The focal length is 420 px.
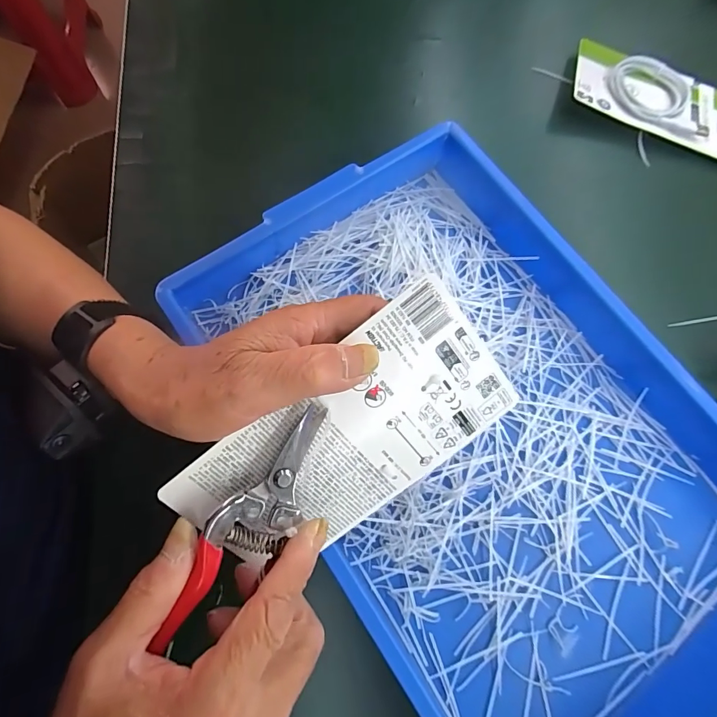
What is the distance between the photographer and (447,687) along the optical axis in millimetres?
300

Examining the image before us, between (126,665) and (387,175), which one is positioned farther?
(387,175)

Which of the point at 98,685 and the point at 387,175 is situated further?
the point at 387,175

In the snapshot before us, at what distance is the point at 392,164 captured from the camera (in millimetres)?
333

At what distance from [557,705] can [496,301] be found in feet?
0.895

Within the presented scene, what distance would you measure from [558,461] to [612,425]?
0.052 meters

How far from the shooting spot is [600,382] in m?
0.355

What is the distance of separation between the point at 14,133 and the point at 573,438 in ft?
5.531

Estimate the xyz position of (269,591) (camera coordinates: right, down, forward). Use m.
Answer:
(-0.043, 0.105, 0.200)

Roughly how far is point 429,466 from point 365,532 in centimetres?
8.7

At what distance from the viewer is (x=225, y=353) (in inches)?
7.69

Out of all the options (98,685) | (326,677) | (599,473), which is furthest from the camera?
(599,473)

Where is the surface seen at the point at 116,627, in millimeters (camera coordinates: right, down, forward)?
(-109, 118, 189)

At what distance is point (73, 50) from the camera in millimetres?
1038

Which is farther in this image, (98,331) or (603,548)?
(603,548)

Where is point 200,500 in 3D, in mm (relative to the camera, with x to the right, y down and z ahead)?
(-84, 72, 219)

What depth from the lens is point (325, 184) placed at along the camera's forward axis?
313 mm

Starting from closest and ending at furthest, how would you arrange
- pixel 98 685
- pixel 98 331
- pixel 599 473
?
pixel 98 685, pixel 98 331, pixel 599 473

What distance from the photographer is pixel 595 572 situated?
0.327 m

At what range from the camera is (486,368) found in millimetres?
235

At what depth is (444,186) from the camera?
373 mm

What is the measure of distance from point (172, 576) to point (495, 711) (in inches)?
9.25

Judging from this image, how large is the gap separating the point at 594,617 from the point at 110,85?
5.710 ft
